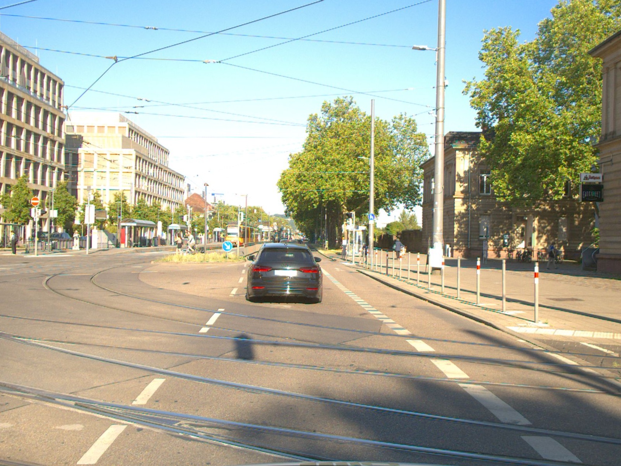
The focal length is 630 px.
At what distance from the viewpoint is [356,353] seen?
8.33m

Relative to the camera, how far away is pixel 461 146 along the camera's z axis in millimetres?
56871

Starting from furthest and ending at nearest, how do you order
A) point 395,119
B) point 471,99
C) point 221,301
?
point 395,119, point 471,99, point 221,301

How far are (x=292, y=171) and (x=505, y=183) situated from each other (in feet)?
116

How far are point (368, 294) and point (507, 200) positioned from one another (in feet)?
137

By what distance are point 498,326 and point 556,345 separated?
2120 mm

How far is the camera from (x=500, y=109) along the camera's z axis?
2155 inches

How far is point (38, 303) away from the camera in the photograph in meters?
14.0

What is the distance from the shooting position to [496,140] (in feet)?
168

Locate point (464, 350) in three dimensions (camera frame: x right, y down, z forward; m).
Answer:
(2.15, 1.57, 8.77)

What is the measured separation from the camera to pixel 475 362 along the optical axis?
7852mm

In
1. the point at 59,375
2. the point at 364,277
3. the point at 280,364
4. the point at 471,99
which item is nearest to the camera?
the point at 59,375

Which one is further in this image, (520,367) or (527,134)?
(527,134)

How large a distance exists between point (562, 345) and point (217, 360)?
510 cm

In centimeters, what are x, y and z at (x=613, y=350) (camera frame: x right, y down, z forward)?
(435, 161, 896)

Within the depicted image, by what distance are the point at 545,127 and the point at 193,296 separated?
38041 millimetres

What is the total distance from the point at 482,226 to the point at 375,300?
43.2m

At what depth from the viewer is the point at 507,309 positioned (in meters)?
14.0

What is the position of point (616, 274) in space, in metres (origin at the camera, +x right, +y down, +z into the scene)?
(13.20, 1.71, 26.92)

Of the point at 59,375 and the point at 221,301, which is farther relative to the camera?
the point at 221,301

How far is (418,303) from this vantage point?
641 inches

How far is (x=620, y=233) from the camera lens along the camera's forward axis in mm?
28040

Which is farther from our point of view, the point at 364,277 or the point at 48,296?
the point at 364,277
